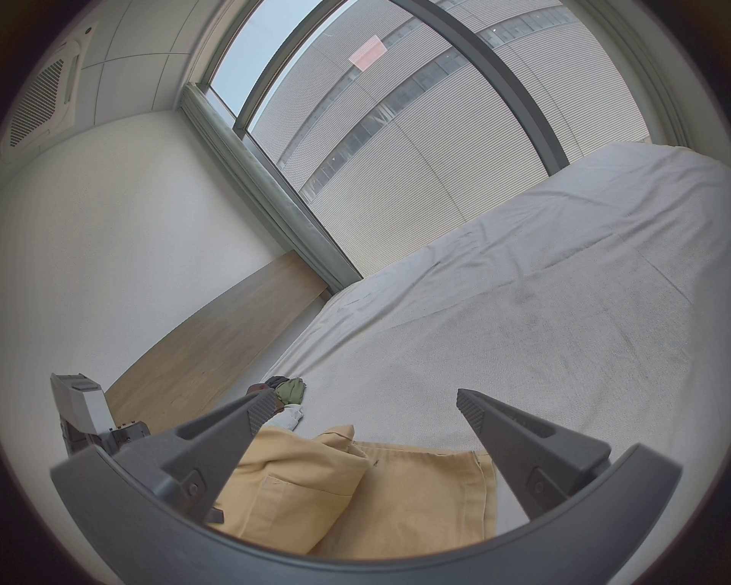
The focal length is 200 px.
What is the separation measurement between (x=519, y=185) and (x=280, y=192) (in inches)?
56.64

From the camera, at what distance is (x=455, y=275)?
0.514 m

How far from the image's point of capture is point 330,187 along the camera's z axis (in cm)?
123.4

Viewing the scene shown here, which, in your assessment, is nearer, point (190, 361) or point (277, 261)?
point (190, 361)

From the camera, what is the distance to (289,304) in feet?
3.996

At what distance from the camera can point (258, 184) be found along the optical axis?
1.168 metres

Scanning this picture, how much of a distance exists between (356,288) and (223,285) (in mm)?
816

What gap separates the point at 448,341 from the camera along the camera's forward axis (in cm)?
33.6

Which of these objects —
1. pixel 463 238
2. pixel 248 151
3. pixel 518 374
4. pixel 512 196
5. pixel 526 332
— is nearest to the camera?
pixel 518 374

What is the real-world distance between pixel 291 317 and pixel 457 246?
1.003 m

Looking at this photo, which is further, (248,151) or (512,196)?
(248,151)

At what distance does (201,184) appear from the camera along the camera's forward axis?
1.099m

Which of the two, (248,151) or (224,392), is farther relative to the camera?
(248,151)

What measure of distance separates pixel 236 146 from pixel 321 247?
1.023 meters

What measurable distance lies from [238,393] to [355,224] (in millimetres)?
1220

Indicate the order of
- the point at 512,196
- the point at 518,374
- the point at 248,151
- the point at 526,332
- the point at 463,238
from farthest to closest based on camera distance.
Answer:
the point at 248,151, the point at 512,196, the point at 463,238, the point at 526,332, the point at 518,374

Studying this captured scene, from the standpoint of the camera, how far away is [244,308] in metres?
1.012

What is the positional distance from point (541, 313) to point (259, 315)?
3.945ft

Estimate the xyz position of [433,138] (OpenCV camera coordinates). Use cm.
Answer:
(36.5, -82.3, 85.0)

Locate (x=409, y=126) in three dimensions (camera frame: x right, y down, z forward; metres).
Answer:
(0.241, -0.909, 0.861)

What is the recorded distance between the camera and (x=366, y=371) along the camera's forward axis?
42.8cm

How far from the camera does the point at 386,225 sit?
121.4 cm

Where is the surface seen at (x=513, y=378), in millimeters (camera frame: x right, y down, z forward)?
(183, 104, 196)
